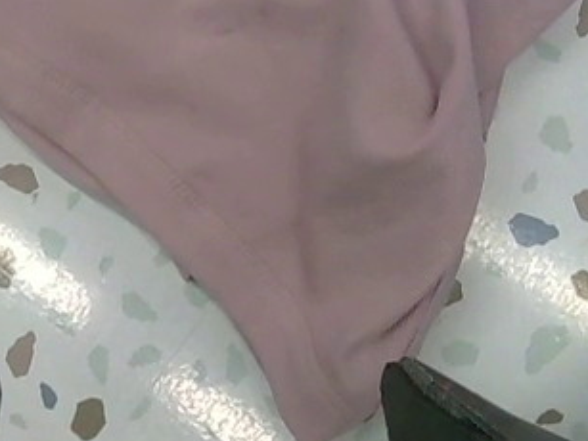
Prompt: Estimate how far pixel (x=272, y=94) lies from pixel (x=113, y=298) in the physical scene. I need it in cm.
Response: Around 10.7 cm.

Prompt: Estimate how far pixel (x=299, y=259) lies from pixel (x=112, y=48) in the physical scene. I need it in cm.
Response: Around 10.8 cm.

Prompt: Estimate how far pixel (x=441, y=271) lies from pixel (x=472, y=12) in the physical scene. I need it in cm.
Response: Around 9.3 cm.

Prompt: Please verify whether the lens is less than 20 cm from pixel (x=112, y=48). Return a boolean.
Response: false

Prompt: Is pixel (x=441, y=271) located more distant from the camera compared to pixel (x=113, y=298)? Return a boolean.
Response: false

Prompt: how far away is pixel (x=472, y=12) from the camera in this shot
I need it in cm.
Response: 28.1 cm, roughly.

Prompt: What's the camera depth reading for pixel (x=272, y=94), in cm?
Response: Estimated at 28.9 cm.

